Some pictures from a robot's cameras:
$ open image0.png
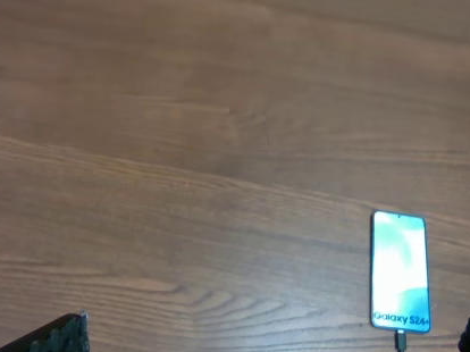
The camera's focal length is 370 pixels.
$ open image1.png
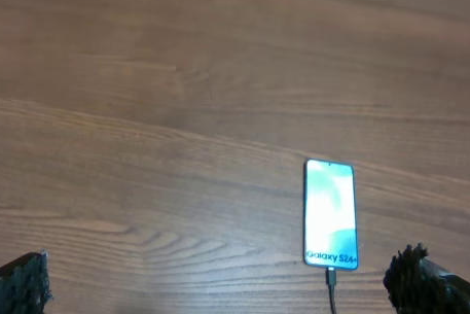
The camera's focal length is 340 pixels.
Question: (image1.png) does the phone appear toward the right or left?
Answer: right

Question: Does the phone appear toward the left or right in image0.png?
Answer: right

